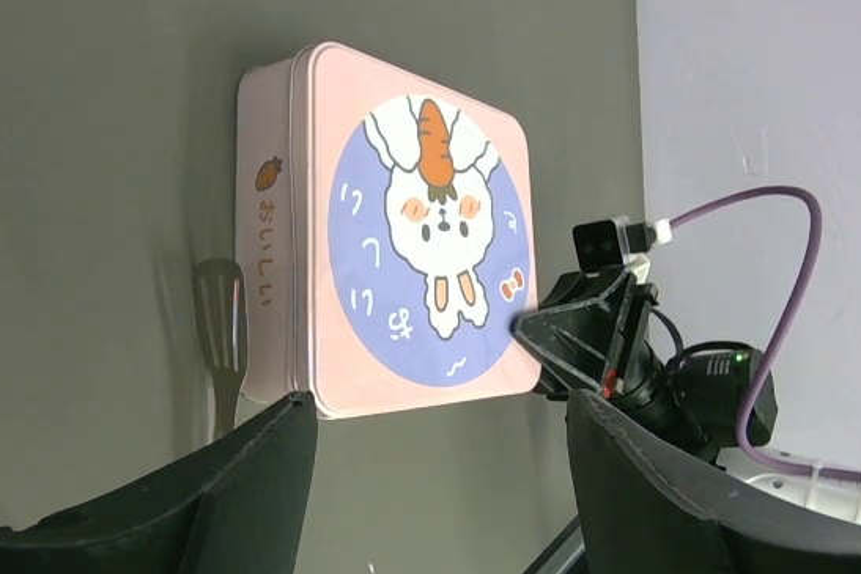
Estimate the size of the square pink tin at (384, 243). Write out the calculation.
Real span ≈ 18.2 cm
Edge pixels: (374, 59), (394, 409)
Span in the image = √((394 − 374)² + (409 − 59)²) = 351 px
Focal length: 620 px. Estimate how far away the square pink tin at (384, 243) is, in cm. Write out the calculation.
Distance = focal length × real span ÷ span in the image = 620 × 18.2 ÷ 351 = 32.1 cm
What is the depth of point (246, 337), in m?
0.315
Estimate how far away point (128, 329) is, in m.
0.278
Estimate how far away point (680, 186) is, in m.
0.820
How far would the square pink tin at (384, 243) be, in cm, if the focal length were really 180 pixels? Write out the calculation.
Distance = focal length × real span ÷ span in the image = 180 × 18.2 ÷ 351 = 9.3 cm
